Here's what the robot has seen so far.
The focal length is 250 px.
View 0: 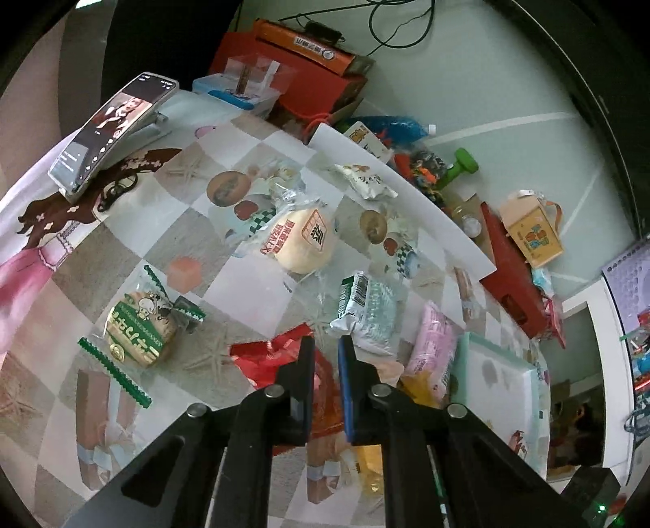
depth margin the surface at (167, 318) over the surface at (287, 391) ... 5.5 centimeters
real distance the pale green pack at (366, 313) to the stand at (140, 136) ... 31.6 centimeters
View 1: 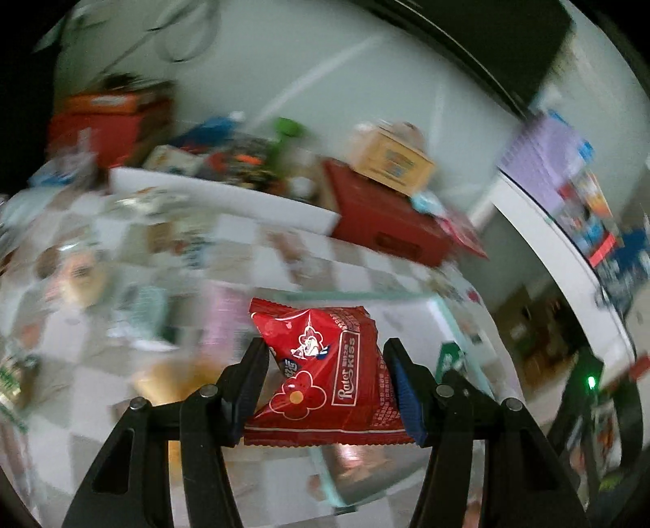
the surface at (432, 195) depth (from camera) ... 66.9 centimeters
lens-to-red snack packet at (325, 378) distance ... 8.5 centimeters
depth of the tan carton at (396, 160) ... 57.4 centimeters
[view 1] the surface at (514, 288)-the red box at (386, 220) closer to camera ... the red box at (386, 220)
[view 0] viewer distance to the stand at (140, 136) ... 19.5 centimeters
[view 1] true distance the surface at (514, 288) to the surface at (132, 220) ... 195.2 centimeters
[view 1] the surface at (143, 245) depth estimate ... 25.0 centimeters
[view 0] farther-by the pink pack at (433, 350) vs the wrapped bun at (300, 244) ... 3.5 centimeters
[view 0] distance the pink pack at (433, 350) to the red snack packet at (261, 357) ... 17.1 centimeters
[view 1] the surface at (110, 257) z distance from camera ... 21.9 centimeters
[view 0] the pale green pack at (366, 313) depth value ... 20.8 centimeters
